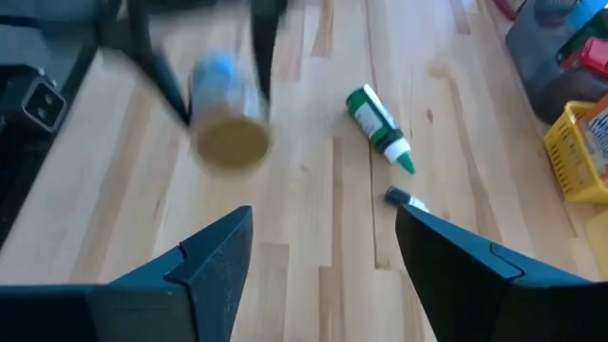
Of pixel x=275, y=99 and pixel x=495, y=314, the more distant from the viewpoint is pixel x=275, y=99.
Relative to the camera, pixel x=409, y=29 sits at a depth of 18.7 inches.
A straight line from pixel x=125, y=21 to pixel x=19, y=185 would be 9.6 inches long.
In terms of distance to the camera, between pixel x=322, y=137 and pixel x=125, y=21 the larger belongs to pixel x=322, y=137.
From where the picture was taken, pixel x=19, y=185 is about 12.5 inches away.
